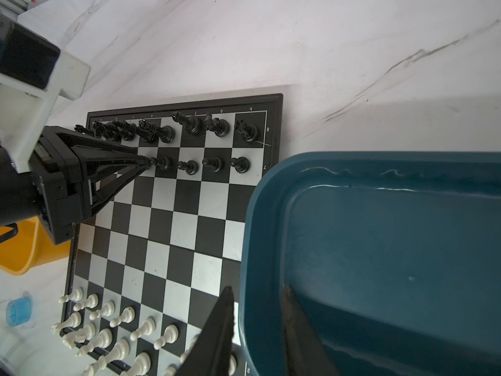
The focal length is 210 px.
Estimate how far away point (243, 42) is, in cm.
25.3
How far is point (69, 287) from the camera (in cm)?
31.2
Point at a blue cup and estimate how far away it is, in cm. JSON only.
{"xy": [19, 309], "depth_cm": 37.6}
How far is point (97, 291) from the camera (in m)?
0.287
